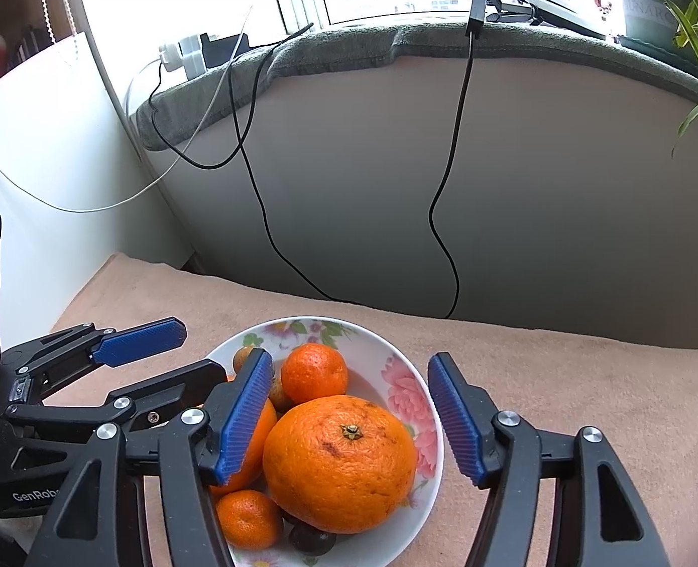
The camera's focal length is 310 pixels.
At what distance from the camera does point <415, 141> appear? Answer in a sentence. Seen from the camera, point <415, 141> lies at a depth of 0.257 meters.
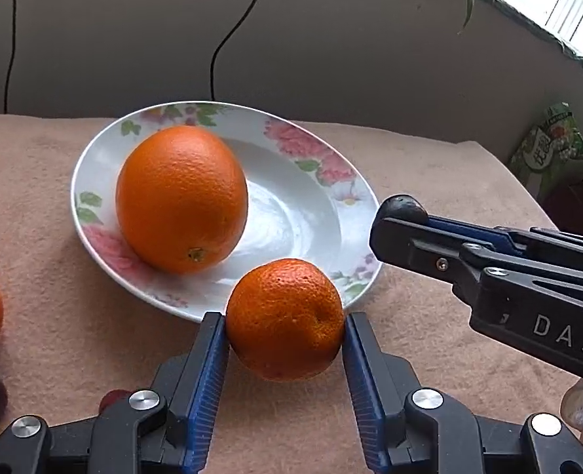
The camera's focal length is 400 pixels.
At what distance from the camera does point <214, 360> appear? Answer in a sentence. Seen from the camera, point <214, 360> lies at a depth of 0.095 meters.
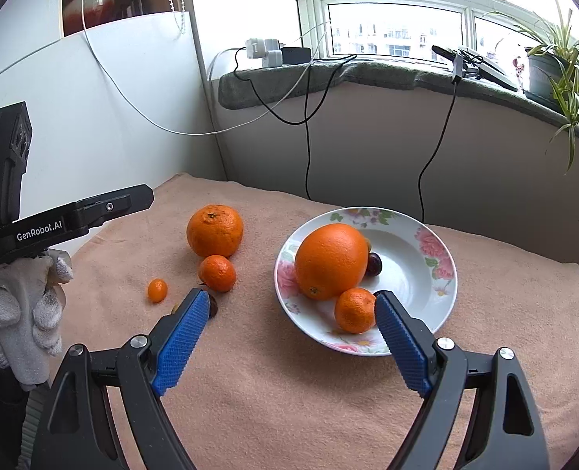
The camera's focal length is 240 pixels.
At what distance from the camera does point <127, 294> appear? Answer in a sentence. Seen from the camera, point <127, 294> lies at a depth of 0.255 meters.
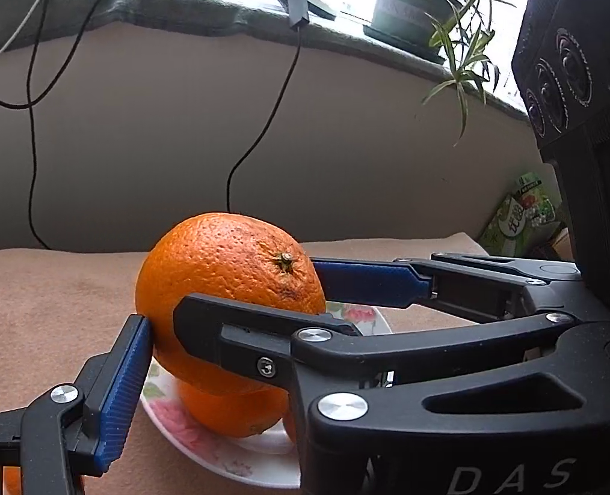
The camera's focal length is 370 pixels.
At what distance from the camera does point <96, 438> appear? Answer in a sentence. Seen from the camera, point <96, 438> lies at a depth of 0.062 meters.
